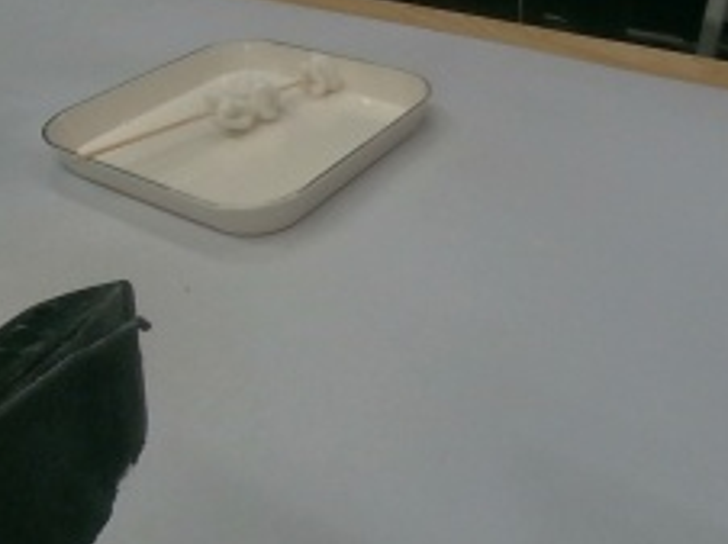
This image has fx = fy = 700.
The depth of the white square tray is 35.6 cm.
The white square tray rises 1.9 cm from the table.
